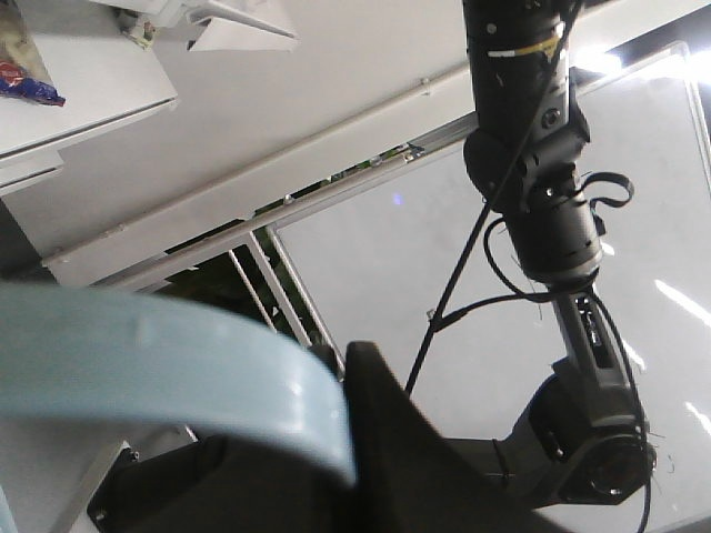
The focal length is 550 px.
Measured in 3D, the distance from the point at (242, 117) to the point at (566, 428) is 112.4 centimeters.
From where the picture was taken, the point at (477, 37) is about 33.8 centimeters away.
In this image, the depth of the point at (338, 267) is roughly 119.4 centimeters.
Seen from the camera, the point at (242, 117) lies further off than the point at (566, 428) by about 93.2 centimeters.
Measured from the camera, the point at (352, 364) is 10.3 centimeters away.
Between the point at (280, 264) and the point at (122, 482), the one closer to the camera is the point at (122, 482).
